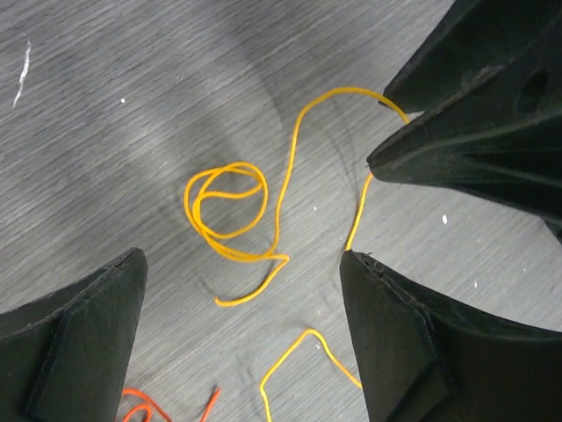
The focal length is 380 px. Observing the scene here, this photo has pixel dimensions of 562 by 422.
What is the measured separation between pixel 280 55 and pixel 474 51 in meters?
0.089

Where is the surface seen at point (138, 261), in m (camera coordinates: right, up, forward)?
(-0.051, -0.018, 0.132)

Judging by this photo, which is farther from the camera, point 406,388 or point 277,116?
point 277,116

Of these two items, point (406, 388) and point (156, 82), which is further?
point (156, 82)

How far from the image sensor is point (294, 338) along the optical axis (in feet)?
0.729

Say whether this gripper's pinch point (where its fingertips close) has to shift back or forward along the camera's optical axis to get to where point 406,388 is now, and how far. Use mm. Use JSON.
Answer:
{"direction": "back", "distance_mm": 56}

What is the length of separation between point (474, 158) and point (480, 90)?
0.089ft

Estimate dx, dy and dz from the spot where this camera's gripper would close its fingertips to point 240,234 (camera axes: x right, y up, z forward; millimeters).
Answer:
(-8, 7, 45)

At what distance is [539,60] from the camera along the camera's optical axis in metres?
0.079

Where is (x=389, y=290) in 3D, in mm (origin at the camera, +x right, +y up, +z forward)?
(29, -21, 103)

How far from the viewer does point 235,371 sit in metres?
0.211

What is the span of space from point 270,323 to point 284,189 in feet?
0.251

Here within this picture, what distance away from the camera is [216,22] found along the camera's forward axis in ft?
0.554

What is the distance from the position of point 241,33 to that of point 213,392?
187 mm

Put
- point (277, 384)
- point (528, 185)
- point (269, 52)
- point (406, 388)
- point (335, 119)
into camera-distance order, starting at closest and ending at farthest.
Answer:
point (406, 388), point (528, 185), point (269, 52), point (335, 119), point (277, 384)

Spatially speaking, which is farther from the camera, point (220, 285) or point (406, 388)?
point (220, 285)

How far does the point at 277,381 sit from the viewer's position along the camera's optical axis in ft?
0.736

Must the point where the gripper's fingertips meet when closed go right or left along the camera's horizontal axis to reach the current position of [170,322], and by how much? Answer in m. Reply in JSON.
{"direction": "left", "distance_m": 0.043}

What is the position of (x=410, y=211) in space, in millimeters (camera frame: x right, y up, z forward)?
(79, 0, 238)

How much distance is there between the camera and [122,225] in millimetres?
170

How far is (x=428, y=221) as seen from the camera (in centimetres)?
24.6

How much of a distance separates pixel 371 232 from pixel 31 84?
186 mm

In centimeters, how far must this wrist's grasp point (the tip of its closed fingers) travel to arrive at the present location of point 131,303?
4.6

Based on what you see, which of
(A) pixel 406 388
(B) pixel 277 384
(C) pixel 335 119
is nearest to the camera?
(A) pixel 406 388

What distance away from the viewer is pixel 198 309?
7.62 inches

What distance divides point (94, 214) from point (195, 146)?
5.5cm

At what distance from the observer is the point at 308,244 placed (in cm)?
21.3
